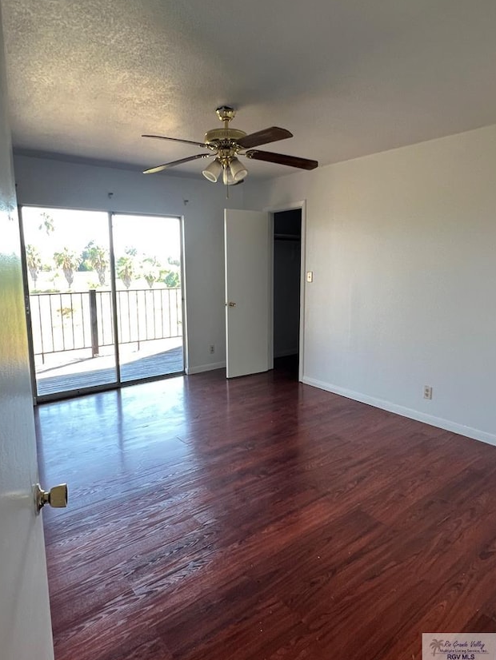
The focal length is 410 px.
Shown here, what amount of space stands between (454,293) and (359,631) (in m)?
2.64

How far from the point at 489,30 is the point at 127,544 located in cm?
302

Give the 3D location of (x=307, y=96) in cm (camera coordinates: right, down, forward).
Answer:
(37, -144, 250)

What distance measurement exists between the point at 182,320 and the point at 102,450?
2338mm

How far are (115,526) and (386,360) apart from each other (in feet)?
9.24

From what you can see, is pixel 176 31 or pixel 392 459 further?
pixel 392 459

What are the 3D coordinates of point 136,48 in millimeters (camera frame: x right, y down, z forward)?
(-534, -1350, 1935)

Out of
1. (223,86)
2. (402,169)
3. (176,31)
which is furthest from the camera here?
(402,169)

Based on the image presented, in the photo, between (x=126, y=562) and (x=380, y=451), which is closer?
(x=126, y=562)

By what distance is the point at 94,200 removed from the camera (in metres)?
4.39

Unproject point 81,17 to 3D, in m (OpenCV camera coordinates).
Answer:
(-0.70, -1.31, 1.69)

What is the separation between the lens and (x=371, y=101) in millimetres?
2584

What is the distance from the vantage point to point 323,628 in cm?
164

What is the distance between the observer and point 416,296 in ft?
12.0

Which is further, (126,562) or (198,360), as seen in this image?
(198,360)

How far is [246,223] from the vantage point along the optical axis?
496cm

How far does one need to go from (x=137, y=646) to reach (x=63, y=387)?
353cm

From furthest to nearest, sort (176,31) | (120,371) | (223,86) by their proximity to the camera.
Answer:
(120,371) → (223,86) → (176,31)

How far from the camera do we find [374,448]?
3.17 meters

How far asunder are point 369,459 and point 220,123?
2726mm

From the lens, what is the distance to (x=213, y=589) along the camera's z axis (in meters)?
1.84

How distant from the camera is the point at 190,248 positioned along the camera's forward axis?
5.17 meters

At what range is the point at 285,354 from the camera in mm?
6406
